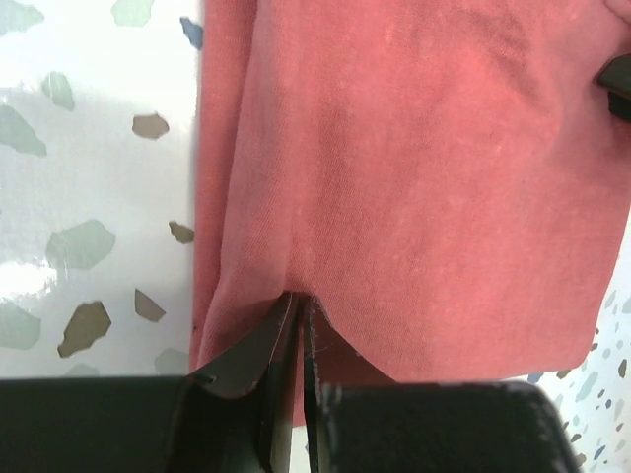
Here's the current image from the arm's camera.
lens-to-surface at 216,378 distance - 7.3 cm
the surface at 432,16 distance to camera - 14.5 cm
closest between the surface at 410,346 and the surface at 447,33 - the surface at 447,33
